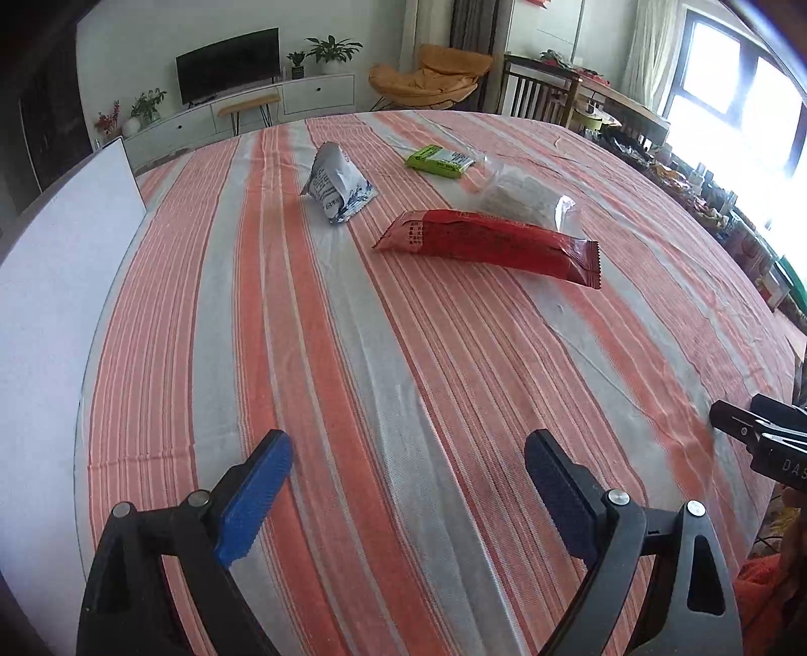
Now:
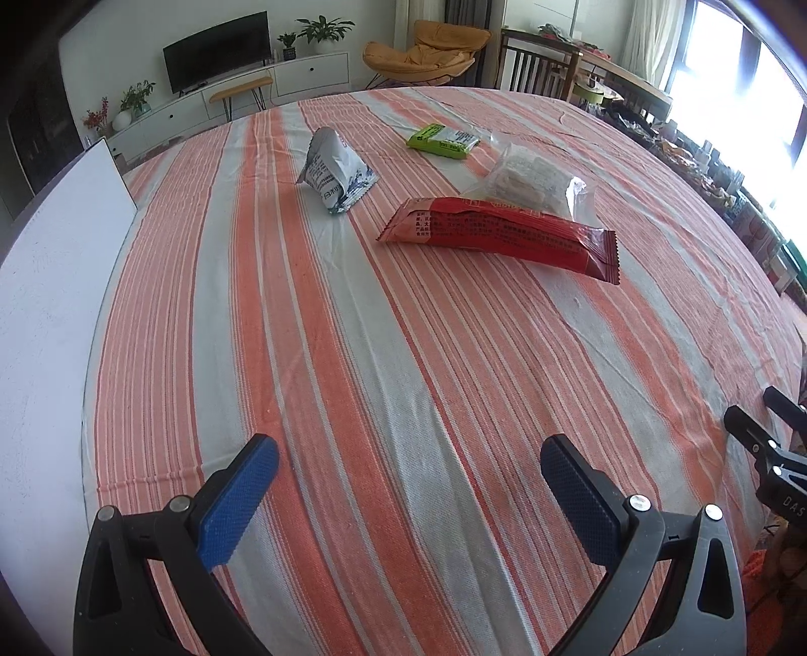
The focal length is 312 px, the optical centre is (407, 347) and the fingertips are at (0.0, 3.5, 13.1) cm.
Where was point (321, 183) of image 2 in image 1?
[323, 194]
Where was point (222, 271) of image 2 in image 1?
[226, 271]
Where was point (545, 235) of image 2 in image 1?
[529, 244]
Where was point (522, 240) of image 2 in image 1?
[508, 249]
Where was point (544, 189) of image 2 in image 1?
[532, 205]
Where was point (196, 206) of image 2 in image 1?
[204, 211]
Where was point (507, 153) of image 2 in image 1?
[499, 172]
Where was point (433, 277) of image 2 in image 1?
[423, 282]
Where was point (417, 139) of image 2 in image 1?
[416, 158]
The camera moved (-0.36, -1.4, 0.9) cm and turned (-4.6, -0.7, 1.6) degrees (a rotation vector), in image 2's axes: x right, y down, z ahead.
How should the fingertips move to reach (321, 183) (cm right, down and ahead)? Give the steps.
In image 1: (323, 194)
Lens distortion: too large to triangulate
Depth ≈ 18.2 cm
Right of the camera ≈ -5.8 cm
Down from the camera ≈ -11.0 cm
From the fingertips = (right, down, depth) − fingertips = (-5.8, -11.0, 18.2) − (0.0, 3.5, 13.1) = (-5.8, -14.5, 5.1) cm
Between the fingers? no
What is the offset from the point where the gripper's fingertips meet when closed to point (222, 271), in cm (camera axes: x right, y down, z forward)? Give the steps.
In image 1: (226, 271)
Lens distortion: significant, but it mostly cancels in the depth
Corrected for the turn = (226, 271) rotated by (4.6, 0.7, -1.6) degrees = (225, 250)
Disparity in y = 250 − 271 = -21 px
Pixels from centre = 250 − 347 = -97 px
Depth = (focal length × move down − pixels from centre × move ahead) ÷ disparity = (312 × (-1.4) − (-97) × 0.9) ÷ (-21) = (-436.8 − (-87.3)) ÷ (-21) = -349.5 ÷ (-21) = 16.6 cm
Right of the camera ≈ -11.6 cm
Down from the camera ≈ -4.8 cm
From the fingertips = (right, down, depth) − fingertips = (-11.6, -4.8, 16.6) − (0.0, 3.5, 13.1) = (-11.6, -8.3, 3.5) cm
Between the fingers? no
